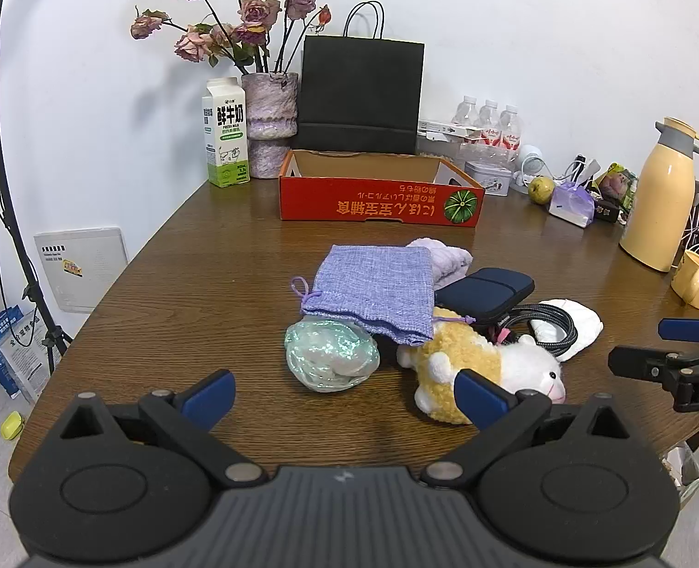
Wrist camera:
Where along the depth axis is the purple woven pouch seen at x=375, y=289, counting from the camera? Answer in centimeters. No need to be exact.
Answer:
26 cm
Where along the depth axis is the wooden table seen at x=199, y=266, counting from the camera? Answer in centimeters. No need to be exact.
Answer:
39 cm
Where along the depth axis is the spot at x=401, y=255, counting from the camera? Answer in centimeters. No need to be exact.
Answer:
32 cm
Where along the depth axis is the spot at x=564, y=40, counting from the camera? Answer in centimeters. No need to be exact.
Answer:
63 cm
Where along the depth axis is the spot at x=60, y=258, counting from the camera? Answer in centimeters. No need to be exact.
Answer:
87 cm
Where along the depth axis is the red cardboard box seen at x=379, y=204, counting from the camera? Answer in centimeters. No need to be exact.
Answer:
51 cm
